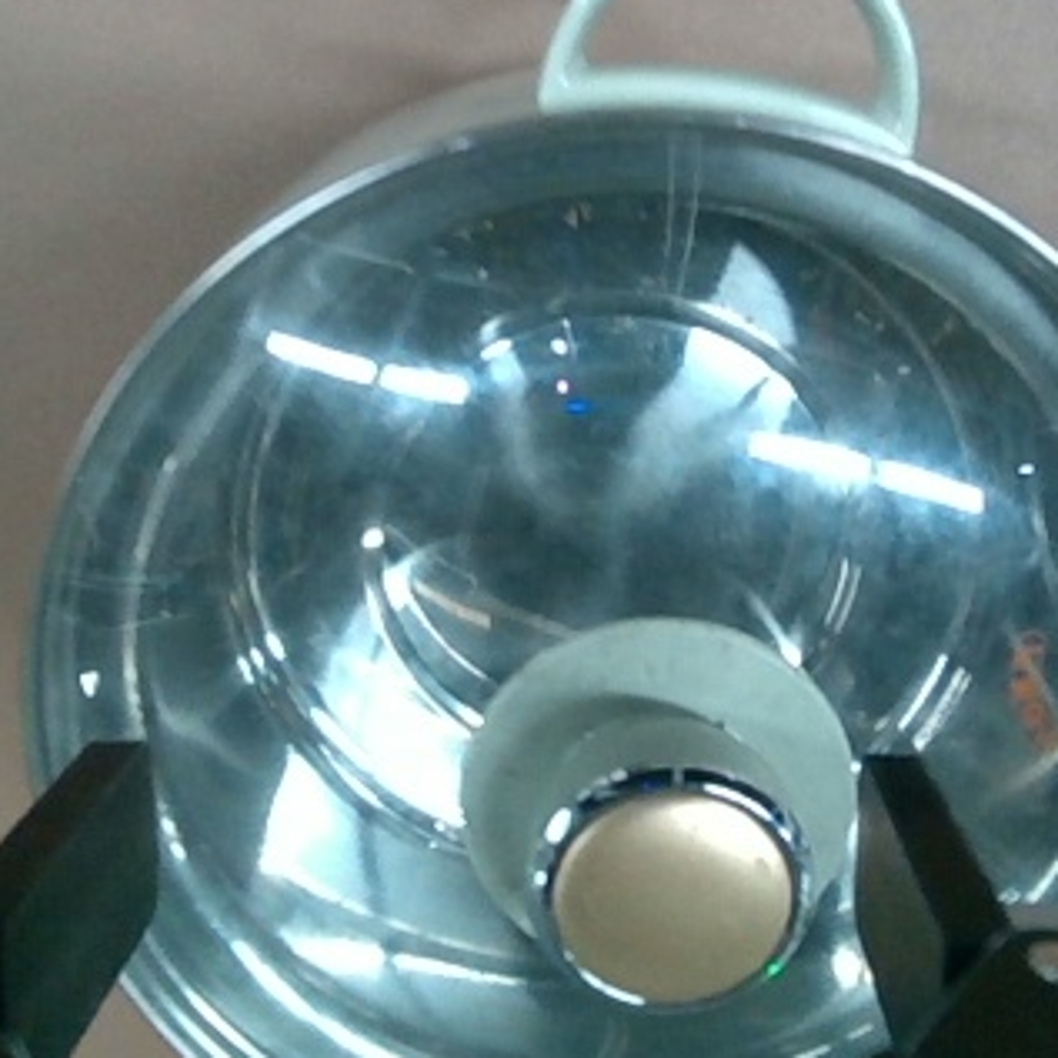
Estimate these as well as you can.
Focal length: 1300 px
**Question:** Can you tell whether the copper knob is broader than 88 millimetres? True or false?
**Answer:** false

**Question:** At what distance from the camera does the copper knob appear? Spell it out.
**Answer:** one hundred ninety-seven millimetres

